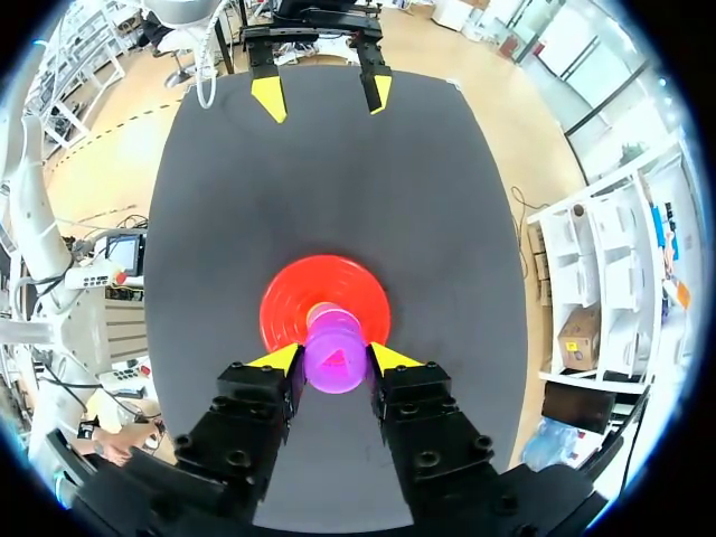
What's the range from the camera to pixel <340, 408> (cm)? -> about 29 centimeters
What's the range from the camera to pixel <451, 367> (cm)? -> about 31 centimeters
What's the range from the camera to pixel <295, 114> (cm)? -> about 36 centimeters
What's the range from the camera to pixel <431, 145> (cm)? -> about 37 centimeters
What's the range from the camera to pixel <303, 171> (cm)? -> about 34 centimeters
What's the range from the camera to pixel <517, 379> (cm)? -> about 32 centimeters
